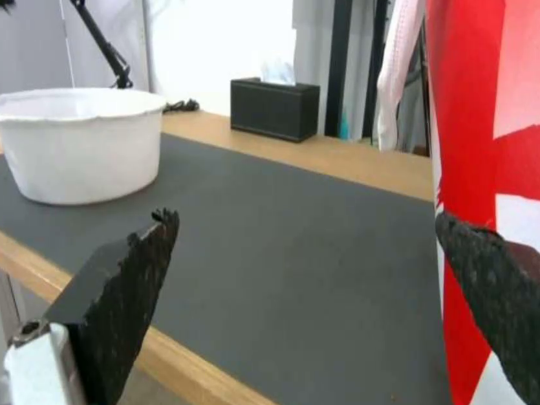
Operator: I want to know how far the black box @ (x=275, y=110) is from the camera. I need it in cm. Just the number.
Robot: 76.0
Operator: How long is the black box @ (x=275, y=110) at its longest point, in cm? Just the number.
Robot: 22.5
